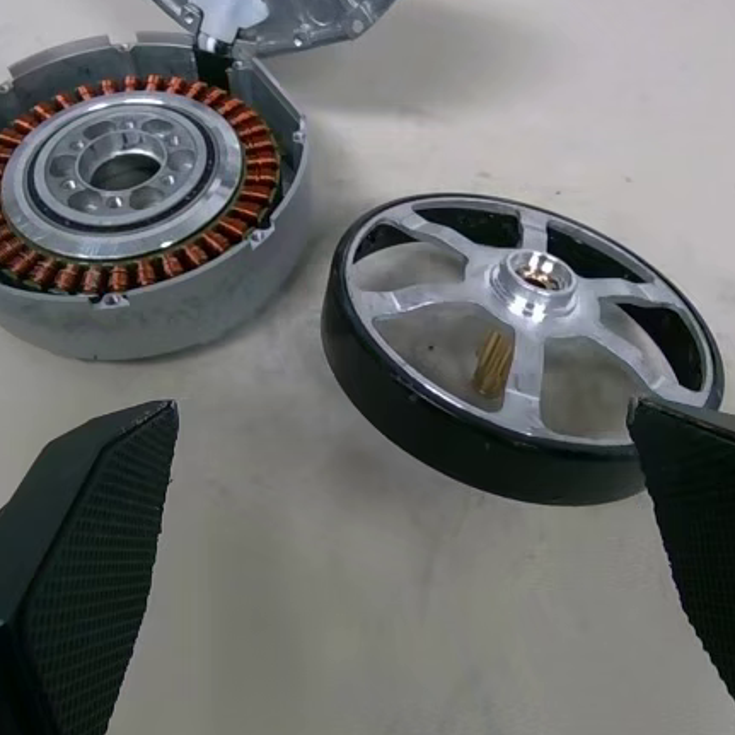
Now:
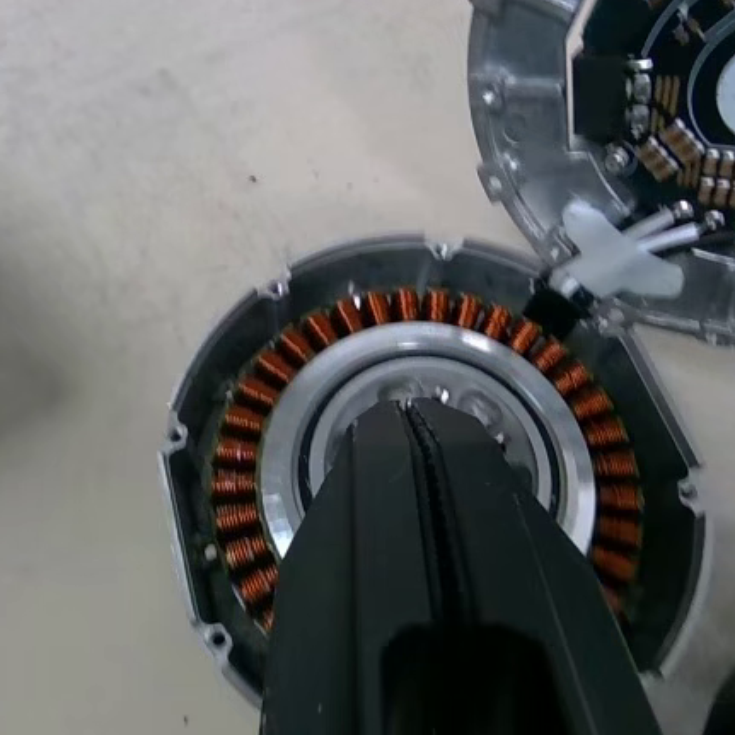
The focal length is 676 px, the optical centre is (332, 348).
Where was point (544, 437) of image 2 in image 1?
[203, 133]
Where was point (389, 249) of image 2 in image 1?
[86, 53]
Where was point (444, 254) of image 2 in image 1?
[125, 49]
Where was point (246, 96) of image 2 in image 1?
[3, 22]
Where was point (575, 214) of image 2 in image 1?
out of view
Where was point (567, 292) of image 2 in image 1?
[211, 48]
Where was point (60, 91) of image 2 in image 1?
out of view
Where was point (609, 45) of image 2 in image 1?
out of view
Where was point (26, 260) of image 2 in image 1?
out of view
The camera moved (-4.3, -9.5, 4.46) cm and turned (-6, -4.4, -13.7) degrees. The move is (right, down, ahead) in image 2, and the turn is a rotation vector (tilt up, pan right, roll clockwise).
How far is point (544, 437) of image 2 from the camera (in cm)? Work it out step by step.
Same point in image 1: (203, 133)
Lens distortion: small
Without the rotation = (203, 133) rotated by (6, 4.4, 13.7) degrees = (316, 36)
Disparity in y = 36 - 437 = -401 px
Pixels from centre = 36 - 348 = -312 px
Depth = (focal length * move down - pixels from centre * move ahead) / disparity = (676 * (-9.5) - (-312) * 4.46) / (-401) = (-6422 - (-1391.52)) / (-401) = -5030.48 / (-401) = 12.5 cm
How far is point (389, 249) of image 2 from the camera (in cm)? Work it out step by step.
Same point in image 1: (86, 53)
Lens distortion: small
Without the rotation = (86, 53) rotated by (6, 4.4, 13.7) degrees = (218, -74)
Disparity in y = -74 - 249 = -323 px
Pixels from centre = -74 - 348 = -422 px
Depth = (focal length * move down - pixels from centre * move ahead) / disparity = (676 * (-9.5) - (-422) * 4.46) / (-323) = (-6422 - (-1882.12)) / (-323) = -4539.88 / (-323) = 14.1 cm
